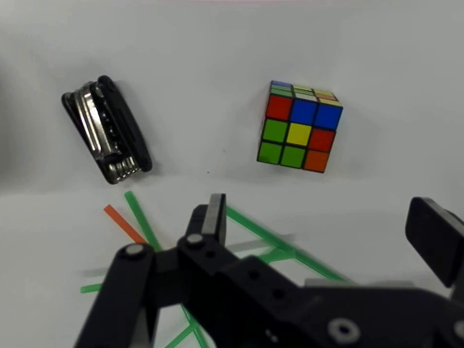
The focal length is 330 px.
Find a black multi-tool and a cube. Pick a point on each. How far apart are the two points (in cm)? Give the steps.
Black multi-tool: pixel (107, 127), depth ≈ 28.1 cm
Cube: pixel (299, 130), depth ≈ 24.2 cm
Difference across the image ≈ 15.7 cm
Depth difference = 28.1 - 24.2 = 3.9 cm
Straight-line distance = sqrt(difference across the image^2 + depth difference^2) = sqrt(15.7^2 + 3.9^2) = 16.2 cm
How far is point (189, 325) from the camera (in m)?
0.41
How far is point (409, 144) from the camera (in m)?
0.29
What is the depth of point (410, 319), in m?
0.08
